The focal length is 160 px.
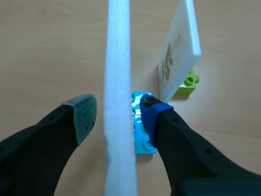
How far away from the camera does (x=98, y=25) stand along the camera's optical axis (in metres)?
0.250

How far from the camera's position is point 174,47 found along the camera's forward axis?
14.7 centimetres

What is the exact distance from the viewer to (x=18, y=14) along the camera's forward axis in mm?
250

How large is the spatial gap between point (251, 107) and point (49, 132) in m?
0.235

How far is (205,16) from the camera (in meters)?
0.271

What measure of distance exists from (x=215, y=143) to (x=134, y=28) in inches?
7.88

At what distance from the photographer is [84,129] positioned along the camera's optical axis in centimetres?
11.1

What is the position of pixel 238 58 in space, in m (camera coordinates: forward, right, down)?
(0.238, 0.159, -0.059)

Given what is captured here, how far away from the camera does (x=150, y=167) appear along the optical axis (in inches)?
6.79

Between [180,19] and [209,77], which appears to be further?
[209,77]

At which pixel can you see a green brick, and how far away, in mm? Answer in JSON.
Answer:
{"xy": [185, 85], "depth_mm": 188}

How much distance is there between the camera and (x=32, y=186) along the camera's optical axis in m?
0.064

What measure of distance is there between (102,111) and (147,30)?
14.9 cm

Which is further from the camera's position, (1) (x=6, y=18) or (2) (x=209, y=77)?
(1) (x=6, y=18)

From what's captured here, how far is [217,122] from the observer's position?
196 mm

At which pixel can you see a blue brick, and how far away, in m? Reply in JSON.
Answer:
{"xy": [143, 144], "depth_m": 0.162}

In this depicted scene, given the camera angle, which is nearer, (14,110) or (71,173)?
(71,173)

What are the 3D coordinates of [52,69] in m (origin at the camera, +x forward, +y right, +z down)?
(0.214, -0.109, -0.037)

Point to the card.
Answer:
(118,61)

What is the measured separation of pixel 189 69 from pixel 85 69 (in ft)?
0.474
